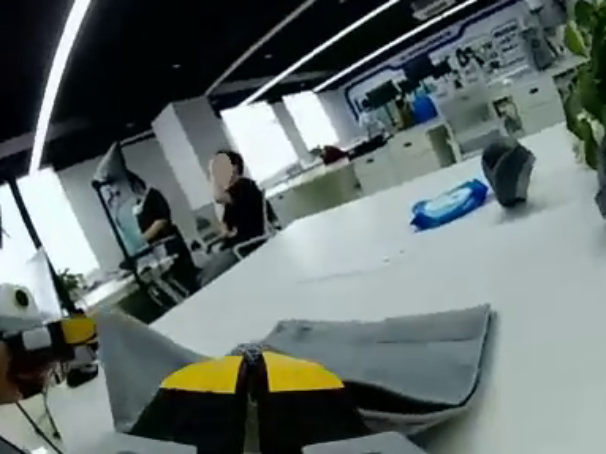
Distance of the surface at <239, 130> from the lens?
527.1 centimeters
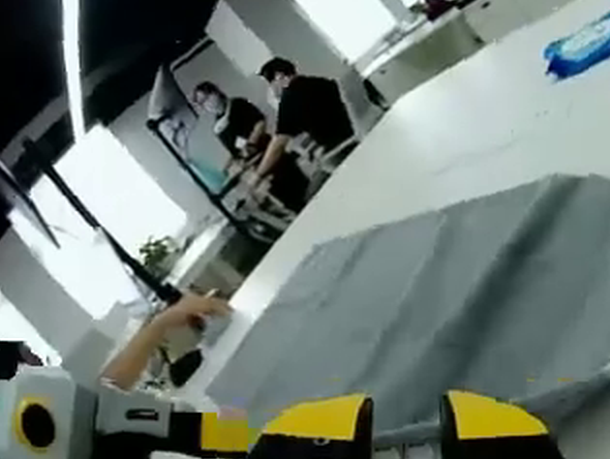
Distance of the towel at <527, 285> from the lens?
27.9 centimeters
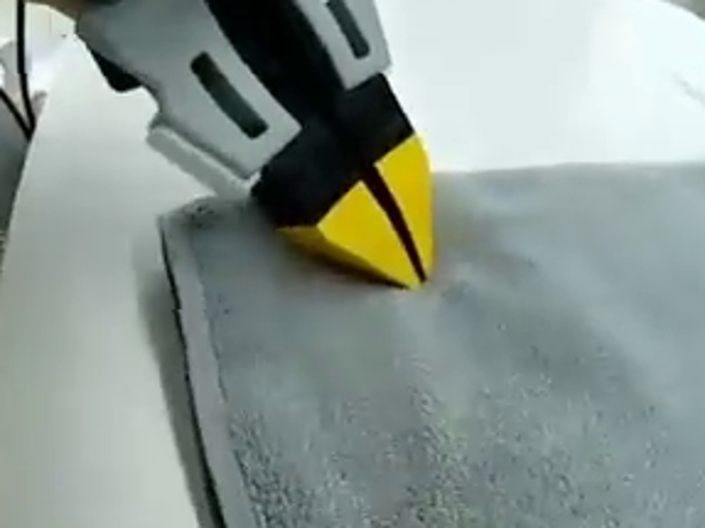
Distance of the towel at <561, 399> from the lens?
14.9 centimeters
